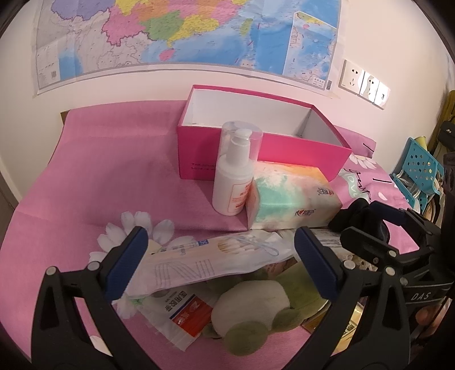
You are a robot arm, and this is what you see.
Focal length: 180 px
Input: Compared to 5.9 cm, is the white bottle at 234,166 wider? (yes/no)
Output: No.
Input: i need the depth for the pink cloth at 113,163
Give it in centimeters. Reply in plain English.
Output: The depth of the pink cloth at 113,163 is 27.7 cm.
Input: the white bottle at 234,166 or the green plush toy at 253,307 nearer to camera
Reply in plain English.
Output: Out of the white bottle at 234,166 and the green plush toy at 253,307, closest to the camera is the green plush toy.
